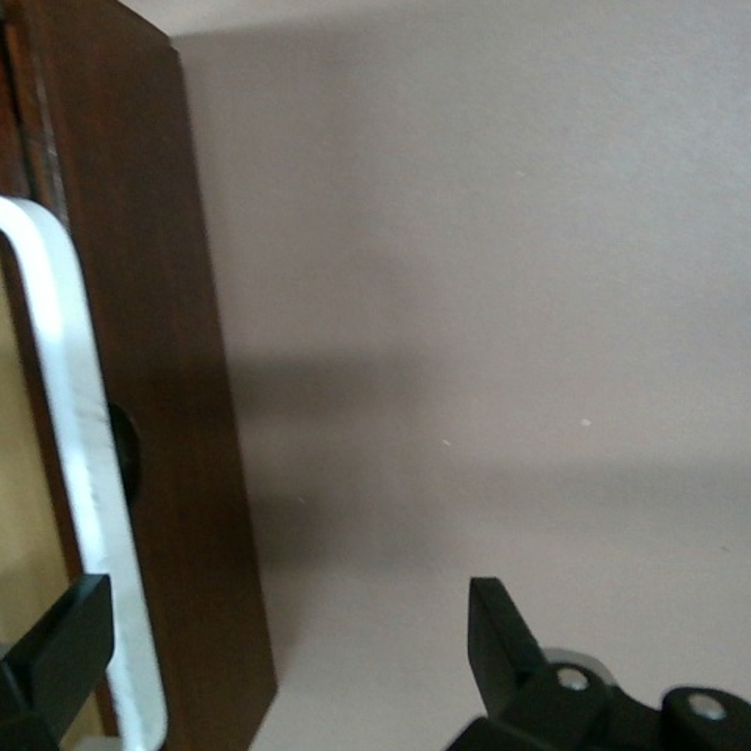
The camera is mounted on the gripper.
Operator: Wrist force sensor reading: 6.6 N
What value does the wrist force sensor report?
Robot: It reports 6.6 N.
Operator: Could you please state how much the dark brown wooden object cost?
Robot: The price of the dark brown wooden object cannot be determined from the photo.
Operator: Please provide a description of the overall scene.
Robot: A dark brown wooden object with a pale, elongated bar in front of it occupies the left side of the view. The remainder is mostly a plain, light greyish surface with soft shadows and a few tiny pale specks. Black gripper fingers are visible along the bottom edge.
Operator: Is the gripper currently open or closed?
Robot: The gripper is open.
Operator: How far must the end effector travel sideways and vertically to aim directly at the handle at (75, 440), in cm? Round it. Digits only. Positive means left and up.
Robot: 5, 5
